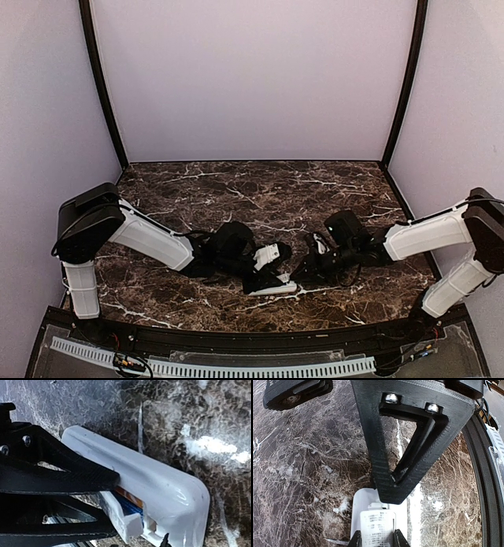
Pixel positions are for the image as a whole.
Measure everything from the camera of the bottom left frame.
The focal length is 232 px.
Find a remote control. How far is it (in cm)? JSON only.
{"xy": [159, 483], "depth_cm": 10.2}
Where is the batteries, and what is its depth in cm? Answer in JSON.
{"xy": [130, 503], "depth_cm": 10.9}
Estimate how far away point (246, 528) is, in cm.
9.2
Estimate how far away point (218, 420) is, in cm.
9.2
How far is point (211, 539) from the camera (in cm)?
10.9
